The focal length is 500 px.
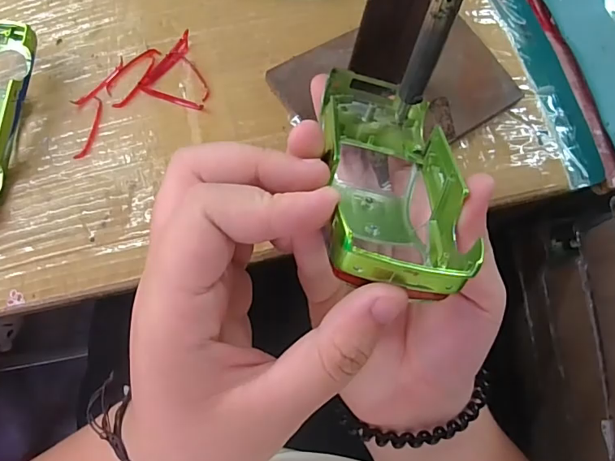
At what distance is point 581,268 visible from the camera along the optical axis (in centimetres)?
35.1

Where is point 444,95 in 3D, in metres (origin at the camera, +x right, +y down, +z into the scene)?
(0.091, -0.090, 0.316)

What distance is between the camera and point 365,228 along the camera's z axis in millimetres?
201

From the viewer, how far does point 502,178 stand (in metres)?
0.31

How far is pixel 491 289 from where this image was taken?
0.20 m

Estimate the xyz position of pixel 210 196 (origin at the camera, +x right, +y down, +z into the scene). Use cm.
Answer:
(-2.8, -1.0, 14.5)

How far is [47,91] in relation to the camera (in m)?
0.30

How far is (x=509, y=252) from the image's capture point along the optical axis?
1.503ft

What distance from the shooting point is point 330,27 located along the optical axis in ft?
1.08

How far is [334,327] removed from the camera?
0.492 feet

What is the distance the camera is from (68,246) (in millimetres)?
277
